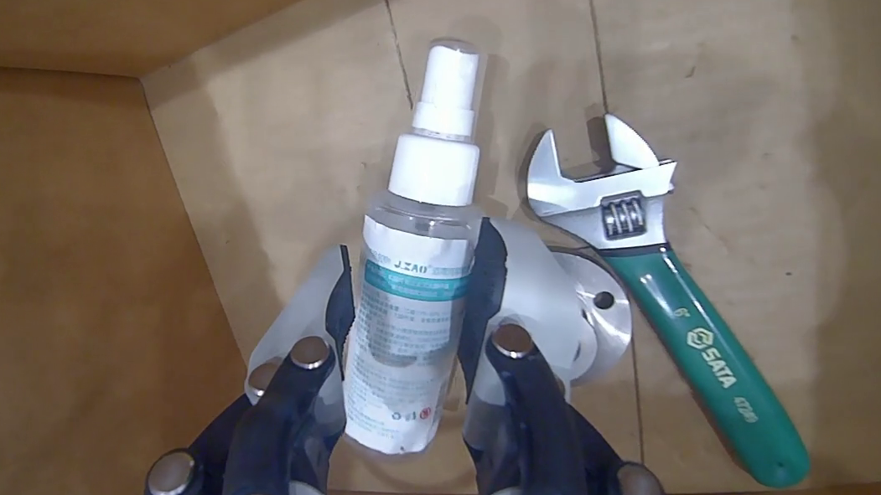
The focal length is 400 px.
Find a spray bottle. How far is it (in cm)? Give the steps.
Location: (422, 228)
Endpoints: (363, 236), (472, 256)
Apparent span = √((472 - 363)² + (256 - 236)²) = 111 px
Real span ≈ 3.1 cm
Depth = focal length × real span / apparent span = 400 × 3.1 / 111 = 11.2 cm
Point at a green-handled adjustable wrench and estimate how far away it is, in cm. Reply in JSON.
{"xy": [616, 213], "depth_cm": 12.1}
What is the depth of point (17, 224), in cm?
12.2
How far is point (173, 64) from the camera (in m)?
0.16
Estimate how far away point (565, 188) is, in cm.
12.4
